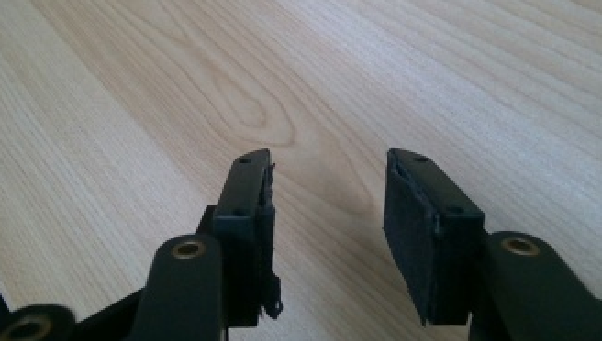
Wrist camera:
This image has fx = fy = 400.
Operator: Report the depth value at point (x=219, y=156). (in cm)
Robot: 14.7 cm
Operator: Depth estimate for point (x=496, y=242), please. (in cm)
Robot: 6.9 cm
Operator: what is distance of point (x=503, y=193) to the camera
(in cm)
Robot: 12.4 cm
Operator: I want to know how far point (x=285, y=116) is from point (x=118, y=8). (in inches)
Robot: 4.0 in
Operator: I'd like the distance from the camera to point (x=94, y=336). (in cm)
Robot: 6.2 cm
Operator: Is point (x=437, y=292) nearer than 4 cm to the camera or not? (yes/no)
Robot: No
